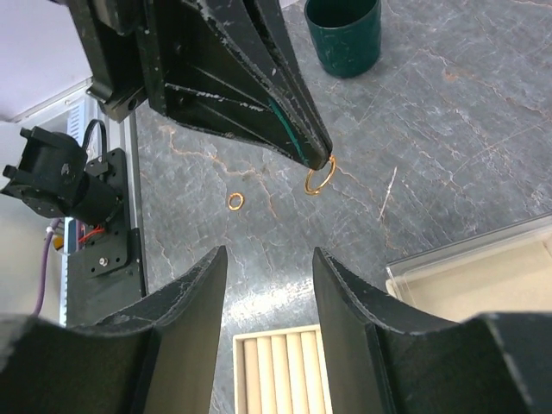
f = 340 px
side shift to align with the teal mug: 9 centimetres right.
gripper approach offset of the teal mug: 33 centimetres.
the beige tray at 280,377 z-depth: 32 centimetres.
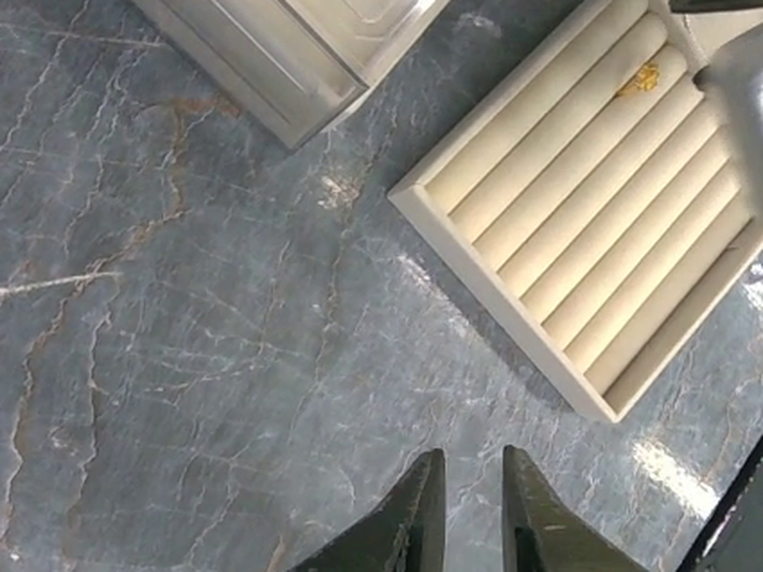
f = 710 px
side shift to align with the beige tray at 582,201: 5 centimetres right.
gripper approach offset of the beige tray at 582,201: 17 centimetres.
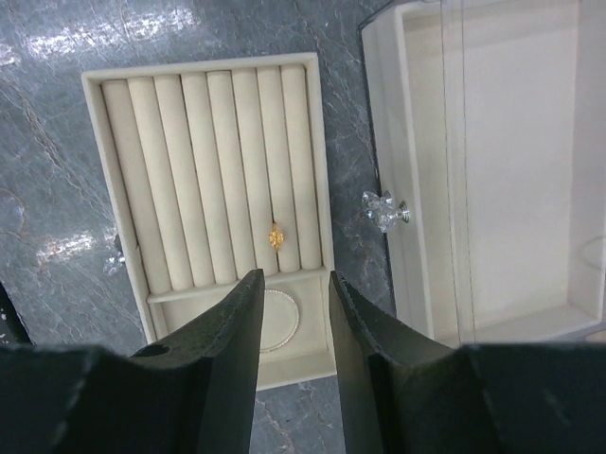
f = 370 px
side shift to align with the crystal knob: 5 centimetres right.
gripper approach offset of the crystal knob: 8 centimetres.
